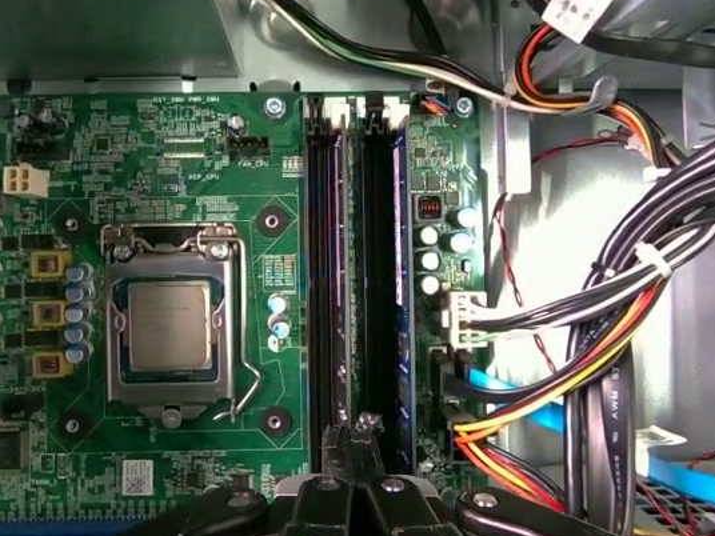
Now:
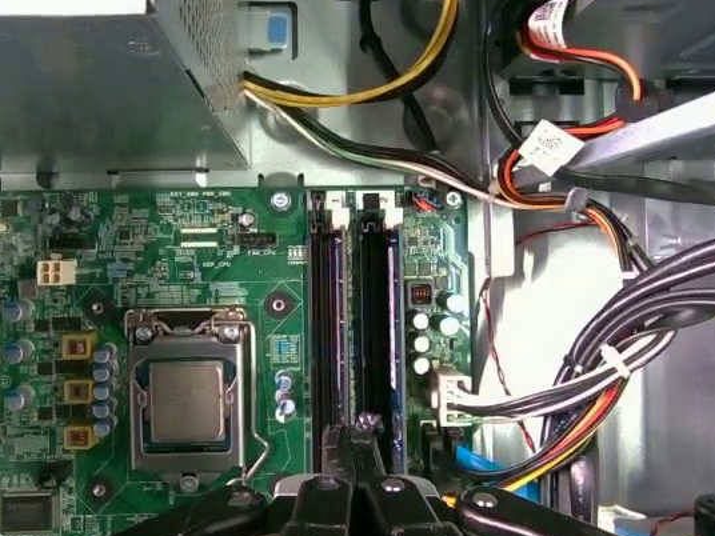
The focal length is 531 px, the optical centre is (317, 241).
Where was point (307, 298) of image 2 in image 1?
[303, 213]
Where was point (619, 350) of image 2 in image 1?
[657, 246]
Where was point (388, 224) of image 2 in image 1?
[393, 124]
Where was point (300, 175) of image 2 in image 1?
[296, 83]
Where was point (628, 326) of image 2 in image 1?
[667, 220]
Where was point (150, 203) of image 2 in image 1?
[130, 109]
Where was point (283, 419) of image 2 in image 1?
[276, 348]
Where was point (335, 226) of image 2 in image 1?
[334, 128]
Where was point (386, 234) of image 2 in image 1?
[390, 136]
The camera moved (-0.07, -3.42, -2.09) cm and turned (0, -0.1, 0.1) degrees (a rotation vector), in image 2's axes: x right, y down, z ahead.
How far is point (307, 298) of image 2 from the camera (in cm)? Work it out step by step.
Match in image 1: (303, 213)
Lens distortion: small
With the camera's turn undone = (303, 213) rotated by (0, 0.1, -0.1) degrees = (304, 213)
Shift in y = 213 - 298 = -85 px
Pixels from centre = 213 - 241 = -28 px
Depth = (focal length · move down - pixels from centre · move ahead) / shift = (531 · (-3.42) - (-28) · (-2.09)) / (-85) = (-1816.02 - 58.52) / (-85) = -1874.54 / (-85) = 22.1 cm
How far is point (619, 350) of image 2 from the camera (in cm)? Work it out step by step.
Match in image 1: (657, 246)
Lens distortion: small
With the camera's turn undone = (657, 246) rotated by (0, 0.1, -0.1) degrees = (658, 245)
Shift in y = 245 - 350 = -105 px
Pixels from centre = 245 - 241 = 4 px
Depth = (focal length · move down - pixels from centre · move ahead) / shift = (531 · (-3.42) - 4 · (-2.09)) / (-105) = (-1816.02 - (-8.36)) / (-105) = -1807.66 / (-105) = 17.2 cm
